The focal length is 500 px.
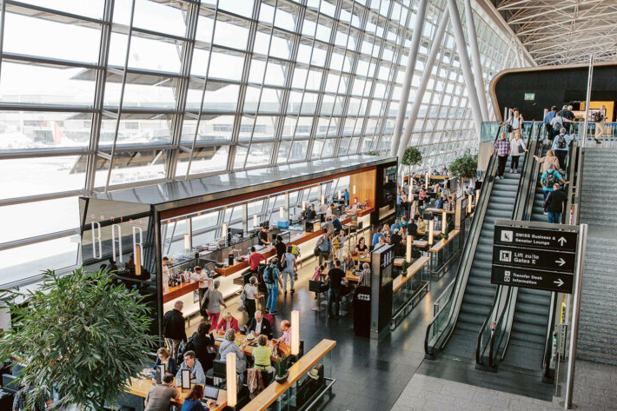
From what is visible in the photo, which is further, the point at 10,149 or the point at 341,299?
the point at 341,299

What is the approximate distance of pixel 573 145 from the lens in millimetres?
13192

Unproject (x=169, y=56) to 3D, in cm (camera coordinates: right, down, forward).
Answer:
(-358, -382, 1278)

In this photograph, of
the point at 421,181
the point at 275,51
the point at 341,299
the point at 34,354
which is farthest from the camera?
the point at 421,181

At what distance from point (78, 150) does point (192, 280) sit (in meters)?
3.78

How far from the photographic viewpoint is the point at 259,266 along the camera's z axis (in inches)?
485

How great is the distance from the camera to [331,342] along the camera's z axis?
8.13m

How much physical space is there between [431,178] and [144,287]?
85.6ft

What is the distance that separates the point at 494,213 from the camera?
12.9 meters

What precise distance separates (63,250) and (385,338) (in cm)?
721

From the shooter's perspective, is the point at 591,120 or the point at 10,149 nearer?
the point at 10,149

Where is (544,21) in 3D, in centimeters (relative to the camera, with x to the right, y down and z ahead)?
(2054, -1604, 4323)

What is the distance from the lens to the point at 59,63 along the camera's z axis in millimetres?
10113

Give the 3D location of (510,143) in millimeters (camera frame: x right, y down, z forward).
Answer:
(5602, -1710, 13765)

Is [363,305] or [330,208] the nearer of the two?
[363,305]

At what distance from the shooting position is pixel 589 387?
7.51 meters

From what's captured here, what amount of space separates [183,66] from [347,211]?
8576mm

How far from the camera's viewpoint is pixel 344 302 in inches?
474

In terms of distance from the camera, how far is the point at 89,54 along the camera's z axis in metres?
10.7

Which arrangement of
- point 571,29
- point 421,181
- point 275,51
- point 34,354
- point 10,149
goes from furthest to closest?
point 571,29, point 421,181, point 275,51, point 10,149, point 34,354

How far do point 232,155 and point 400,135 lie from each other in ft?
33.3

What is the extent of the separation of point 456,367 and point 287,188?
5.96 metres

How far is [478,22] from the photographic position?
4130 centimetres
